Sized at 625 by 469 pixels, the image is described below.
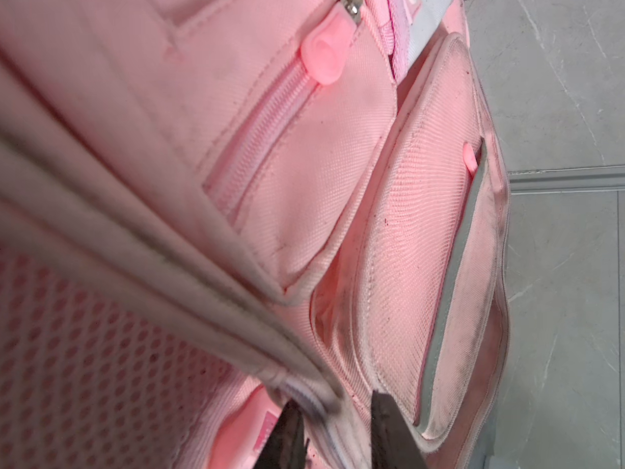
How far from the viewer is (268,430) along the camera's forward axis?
9.8cm

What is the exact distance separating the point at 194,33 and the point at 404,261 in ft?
0.372

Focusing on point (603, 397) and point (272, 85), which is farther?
point (603, 397)

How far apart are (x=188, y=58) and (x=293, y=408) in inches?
3.22

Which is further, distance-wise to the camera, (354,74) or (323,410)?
(354,74)

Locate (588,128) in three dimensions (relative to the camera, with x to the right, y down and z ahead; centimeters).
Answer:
(44.6, -16.0, 51.4)

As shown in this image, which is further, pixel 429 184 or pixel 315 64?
pixel 429 184

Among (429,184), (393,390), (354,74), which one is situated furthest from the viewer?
(429,184)

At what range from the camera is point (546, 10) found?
35.6 centimetres

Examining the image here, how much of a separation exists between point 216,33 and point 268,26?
0.017 meters

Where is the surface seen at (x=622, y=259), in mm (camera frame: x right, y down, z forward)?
(565, 42, 576)

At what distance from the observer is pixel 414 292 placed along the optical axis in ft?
0.513

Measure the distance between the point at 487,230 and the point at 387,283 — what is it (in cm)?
14.2

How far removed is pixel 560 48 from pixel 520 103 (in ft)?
0.339

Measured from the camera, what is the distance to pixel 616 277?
57.5 centimetres

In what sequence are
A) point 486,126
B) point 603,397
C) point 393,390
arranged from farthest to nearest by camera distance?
point 603,397, point 486,126, point 393,390

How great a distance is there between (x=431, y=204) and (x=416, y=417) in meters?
0.096

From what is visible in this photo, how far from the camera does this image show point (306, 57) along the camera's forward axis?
0.308ft

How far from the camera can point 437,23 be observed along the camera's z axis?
0.178 m

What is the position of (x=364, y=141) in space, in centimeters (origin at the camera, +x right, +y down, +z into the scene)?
(2.0, -3.2, 12.5)

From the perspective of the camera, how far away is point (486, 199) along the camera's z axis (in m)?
0.236

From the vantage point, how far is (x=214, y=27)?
7.1cm

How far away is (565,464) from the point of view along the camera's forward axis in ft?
1.777
